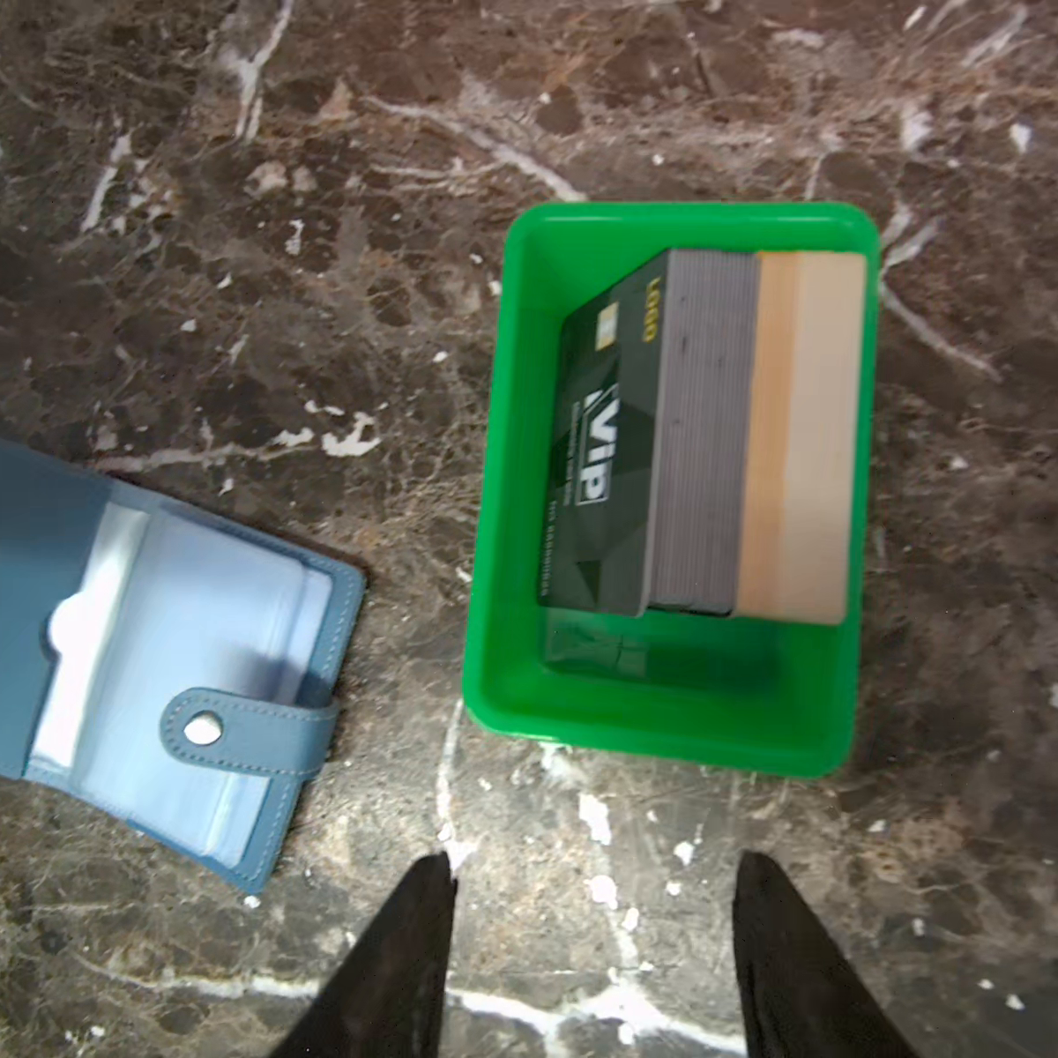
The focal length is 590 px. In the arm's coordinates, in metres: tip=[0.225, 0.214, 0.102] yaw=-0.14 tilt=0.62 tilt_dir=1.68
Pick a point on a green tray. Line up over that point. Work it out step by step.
Green tray: at (732, 692)
Where the gripper would land: (634, 762)
Error right in the image ≈ 0.030 m
Error up in the image ≈ 0.020 m
Image right, in the arm's axes = (cos(yaw), sin(yaw)) = (cos(-0.14), sin(-0.14)) = (0.990, -0.140)
Image up, in the arm's axes = (-sin(yaw), cos(yaw)) = (0.140, 0.990)
Move = error right × image right + error up × image up = 0.030 × (0.990, -0.140) + 0.020 × (0.140, 0.990) = (0.033, 0.016) m
New position = tip + move = (0.225, 0.214) + (0.033, 0.016) = (0.258, 0.230) m
Length of the move = √(0.033² + 0.016²) = 0.037 m
Lined up before the move (within 0.02 m)? 0.037 ≥ 0.02, so no
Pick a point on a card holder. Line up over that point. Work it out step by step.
Card holder: at (127, 674)
Where the gripper would land: (634, 762)
Error right in the image ≈ -0.176 m
Error up in the image ≈ 0.025 m
Image right, in the arm's axes = (cos(yaw), sin(yaw)) = (cos(-0.14), sin(-0.14)) = (0.990, -0.140)
Image up, in the arm's axes = (-sin(yaw), cos(yaw)) = (0.140, 0.990)
Move = error right × image right + error up × image up = -0.176 × (0.990, -0.140) + 0.025 × (0.140, 0.990) = (-0.171, 0.049) m
New position = tip + move = (0.225, 0.214) + (-0.171, 0.049) = (0.054, 0.263) m
Length of the move = √((-0.171)² + 0.049²) = 0.178 m
Lined up before the move (within 0.02 m)? 0.178 ≥ 0.02, so no
